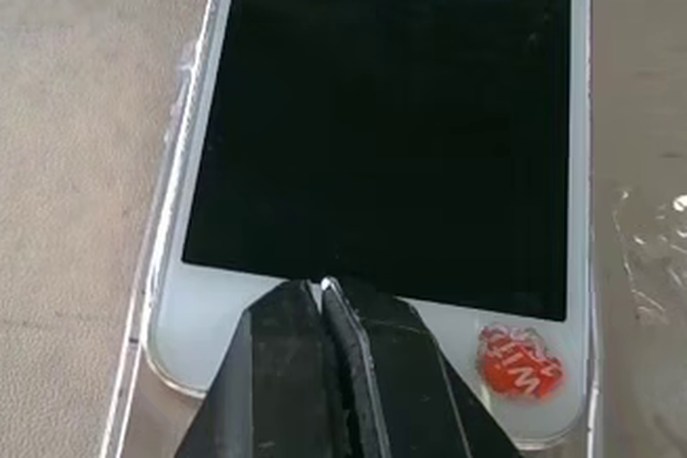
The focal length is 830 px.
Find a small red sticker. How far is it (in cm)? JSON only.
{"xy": [519, 364], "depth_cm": 10.5}
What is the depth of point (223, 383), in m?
0.078
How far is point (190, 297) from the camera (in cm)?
10.9
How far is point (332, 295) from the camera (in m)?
0.094
